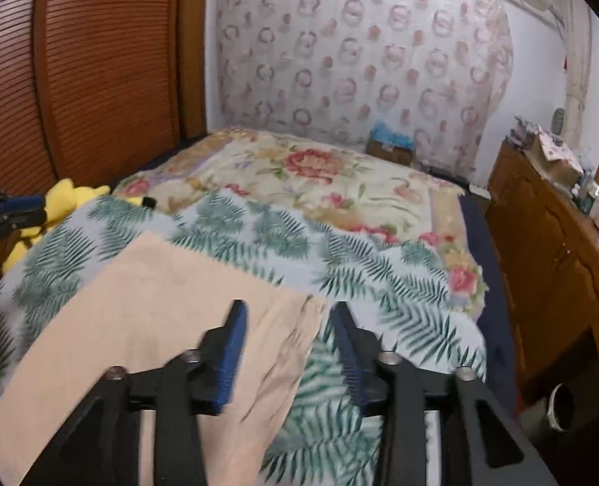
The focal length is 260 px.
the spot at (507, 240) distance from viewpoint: 4ft.
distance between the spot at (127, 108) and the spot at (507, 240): 7ft.
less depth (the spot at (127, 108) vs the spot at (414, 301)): The spot at (414, 301).
